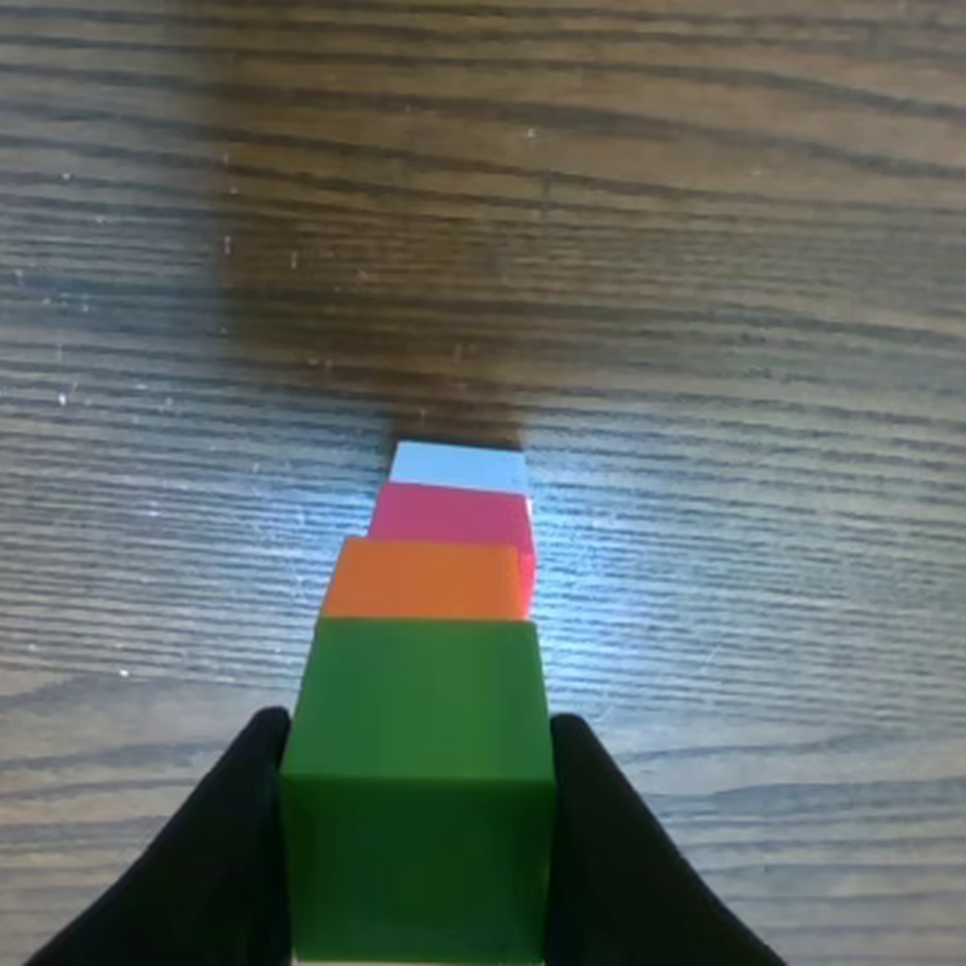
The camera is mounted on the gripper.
Q: How far left/right, up/down and in/out from the fingertips is the green cube near (419,712)? Answer in a sentence.
A: Relative to the gripper's fingertips, the green cube near (419,712) is positioned 0.0 in right, 0.5 in up and 0.3 in back.
